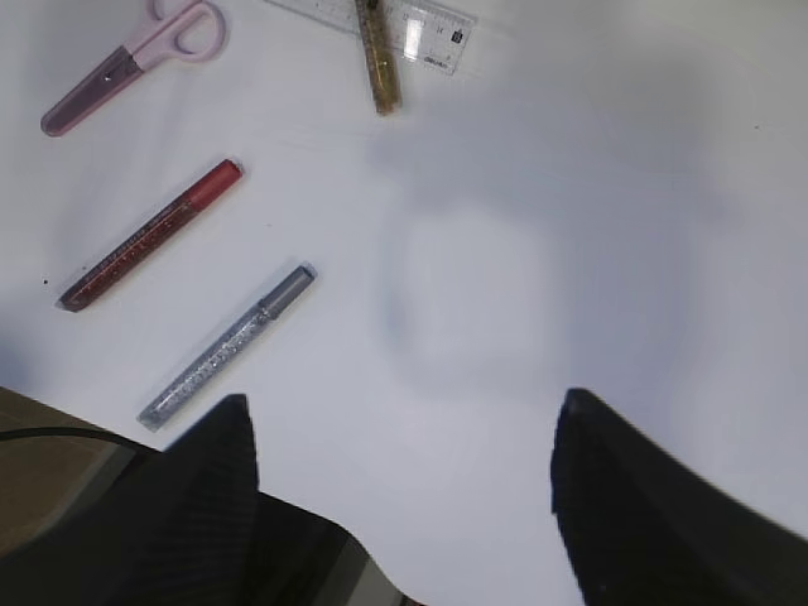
For alignment with the red glue pen seen at 149,235, what lateral step should the arm take (centimeters)? Reply in plain English.
Answer: Probably 13.8 cm to the left.
Find the depth of the red glue pen seen at 149,235. Use centimeters. Reply in plain English.
Answer: About 35.2 cm from the camera.
